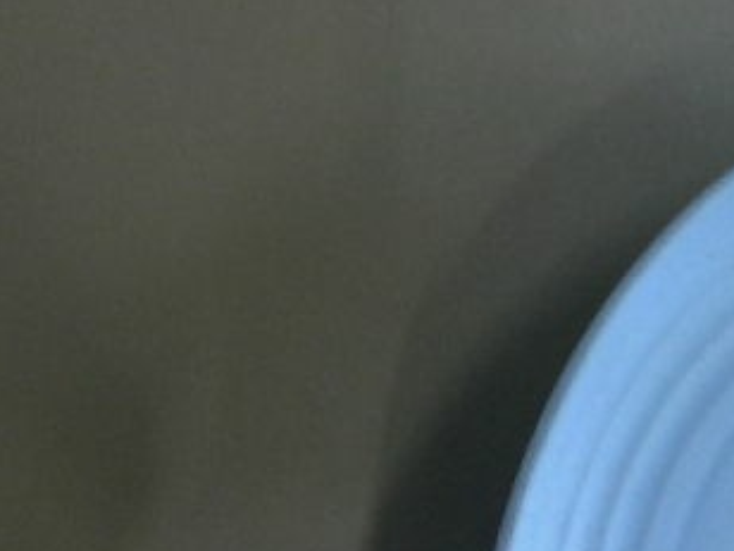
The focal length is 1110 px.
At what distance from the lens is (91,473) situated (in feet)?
0.614

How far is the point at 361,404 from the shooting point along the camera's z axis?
19.6cm

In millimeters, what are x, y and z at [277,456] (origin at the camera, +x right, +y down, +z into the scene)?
(-15, 30, 193)

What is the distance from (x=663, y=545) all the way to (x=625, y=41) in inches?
3.71

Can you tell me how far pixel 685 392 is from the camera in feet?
0.647

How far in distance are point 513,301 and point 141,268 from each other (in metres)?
0.065

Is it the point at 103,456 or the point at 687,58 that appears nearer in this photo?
the point at 103,456

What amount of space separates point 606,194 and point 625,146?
0.010 metres

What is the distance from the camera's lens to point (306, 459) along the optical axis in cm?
19.4

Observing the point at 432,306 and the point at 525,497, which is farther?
the point at 432,306

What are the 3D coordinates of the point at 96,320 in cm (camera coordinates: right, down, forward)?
(-4.4, 0.7, 18.8)

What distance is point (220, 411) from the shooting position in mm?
191

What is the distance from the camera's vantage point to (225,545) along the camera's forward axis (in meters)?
0.191

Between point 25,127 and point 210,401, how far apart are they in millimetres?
54

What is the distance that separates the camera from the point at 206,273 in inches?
7.53

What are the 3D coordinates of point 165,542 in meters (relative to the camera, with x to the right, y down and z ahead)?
(-0.032, 0.043, 0.189)

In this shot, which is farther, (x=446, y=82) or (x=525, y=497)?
(x=446, y=82)

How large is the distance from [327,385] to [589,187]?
2.40 inches

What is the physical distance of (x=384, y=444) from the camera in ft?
0.646

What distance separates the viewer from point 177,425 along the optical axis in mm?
190
